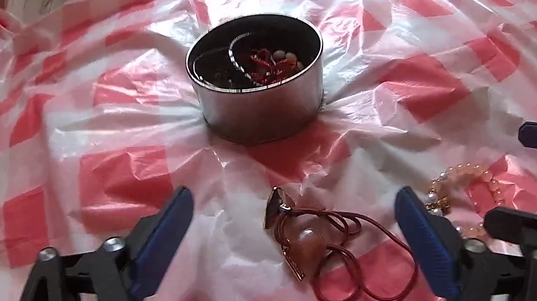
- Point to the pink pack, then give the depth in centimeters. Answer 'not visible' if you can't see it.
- not visible
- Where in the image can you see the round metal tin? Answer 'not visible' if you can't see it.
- (257, 90)
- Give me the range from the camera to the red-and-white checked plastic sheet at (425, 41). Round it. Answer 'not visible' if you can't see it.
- 22 cm.
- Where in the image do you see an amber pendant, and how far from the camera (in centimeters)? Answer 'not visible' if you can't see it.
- (307, 242), 12 cm
